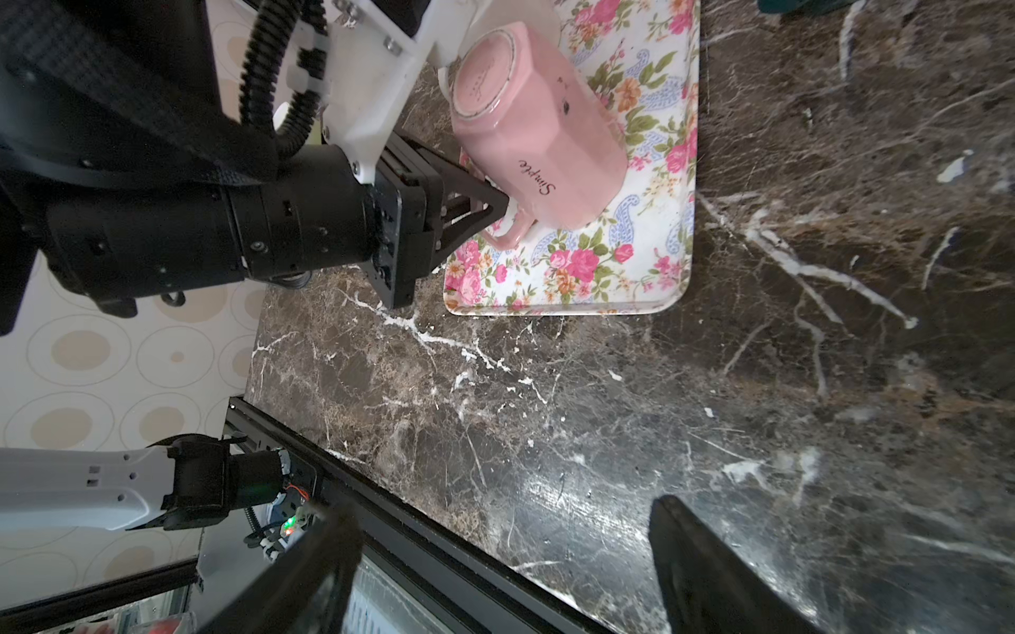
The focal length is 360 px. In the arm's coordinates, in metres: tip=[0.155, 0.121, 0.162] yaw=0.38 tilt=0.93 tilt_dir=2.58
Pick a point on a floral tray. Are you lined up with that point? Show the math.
Floral tray: at (632, 275)
Spot straight below the gripper: (666, 453)
Error right in the picture ≈ -0.009 m
Error up in the picture ≈ 0.106 m
Picture right, in the arm's axes = (cos(yaw), sin(yaw)) = (cos(0.38), sin(0.38)) = (0.929, 0.371)
Picture up, in the arm's axes = (-sin(yaw), cos(yaw)) = (-0.371, 0.929)
Move = error right × picture right + error up × picture up = -0.009 × (0.929, 0.371) + 0.106 × (-0.371, 0.929) = (-0.048, 0.095) m
New position = tip + move = (0.155, 0.121) + (-0.048, 0.095) = (0.107, 0.216) m
Length of the move = √((-0.048)² + 0.095²) = 0.106 m
Lined up (within 0.02 m)? 0.106 ≥ 0.02, so no
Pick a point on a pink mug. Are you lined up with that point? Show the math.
Pink mug: at (538, 131)
Spot straight below the gripper: (666, 453)
Error right in the picture ≈ -0.026 m
Error up in the picture ≈ 0.165 m
Picture right, in the arm's axes = (cos(yaw), sin(yaw)) = (cos(0.38), sin(0.38)) = (0.929, 0.371)
Picture up, in the arm's axes = (-sin(yaw), cos(yaw)) = (-0.371, 0.929)
Move = error right × picture right + error up × picture up = -0.026 × (0.929, 0.371) + 0.165 × (-0.371, 0.929) = (-0.085, 0.144) m
New position = tip + move = (0.155, 0.121) + (-0.085, 0.144) = (0.070, 0.265) m
Length of the move = √((-0.085)² + 0.144²) = 0.167 m
Lined up (within 0.02 m)? 0.167 ≥ 0.02, so no
